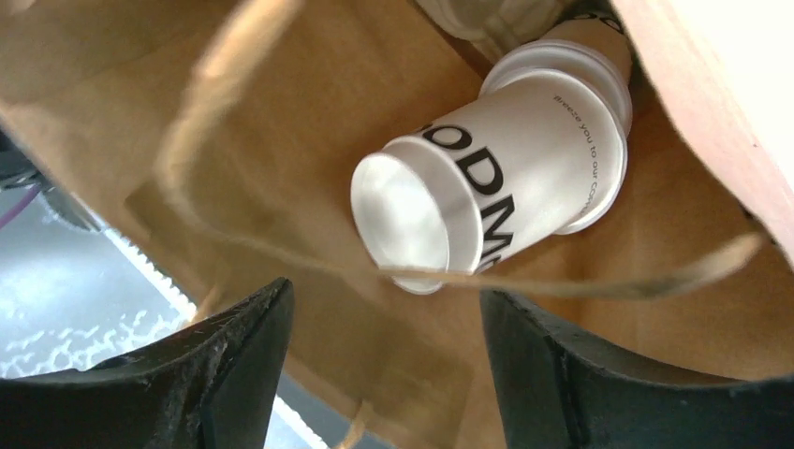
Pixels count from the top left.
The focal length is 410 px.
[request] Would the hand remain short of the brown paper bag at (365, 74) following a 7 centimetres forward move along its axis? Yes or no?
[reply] Yes.
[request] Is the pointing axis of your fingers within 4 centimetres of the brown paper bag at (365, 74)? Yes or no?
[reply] Yes.
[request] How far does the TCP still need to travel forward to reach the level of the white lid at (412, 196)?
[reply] Counting only the direction the gripper points, the white lid at (412, 196) is ahead of the jaw tips by 2.5 centimetres.
